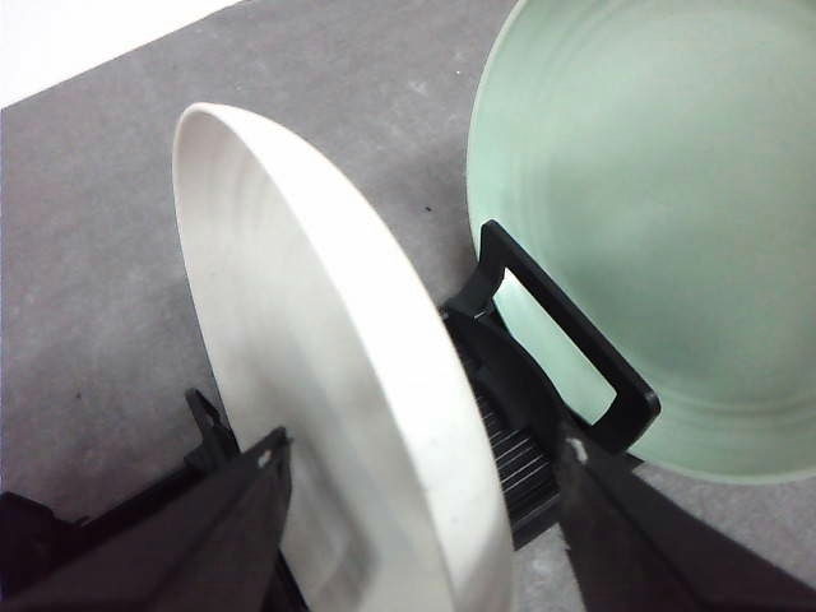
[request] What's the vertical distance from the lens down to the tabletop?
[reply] 28.2 cm
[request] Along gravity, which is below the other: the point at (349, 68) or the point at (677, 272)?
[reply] the point at (349, 68)
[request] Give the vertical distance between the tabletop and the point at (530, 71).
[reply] 11.1 cm
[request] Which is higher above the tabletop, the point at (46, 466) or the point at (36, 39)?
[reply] the point at (36, 39)
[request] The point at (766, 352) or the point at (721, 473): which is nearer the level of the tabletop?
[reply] the point at (721, 473)
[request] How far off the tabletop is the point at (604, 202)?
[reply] 7.5 cm
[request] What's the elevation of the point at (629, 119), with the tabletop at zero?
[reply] 10.9 cm
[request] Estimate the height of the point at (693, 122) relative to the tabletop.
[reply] 12.0 cm
